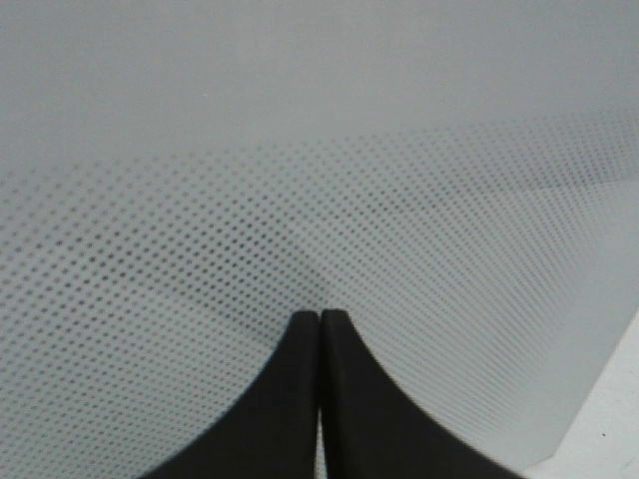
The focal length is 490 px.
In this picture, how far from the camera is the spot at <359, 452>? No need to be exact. roughly 6 cm
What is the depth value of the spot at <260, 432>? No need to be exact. roughly 7 cm
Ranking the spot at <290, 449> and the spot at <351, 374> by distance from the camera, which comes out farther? the spot at <351, 374>
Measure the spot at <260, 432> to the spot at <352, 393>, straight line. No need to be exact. roughly 2 cm
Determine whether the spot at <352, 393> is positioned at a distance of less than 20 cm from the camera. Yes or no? yes
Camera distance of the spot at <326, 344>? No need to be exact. roughly 10 cm
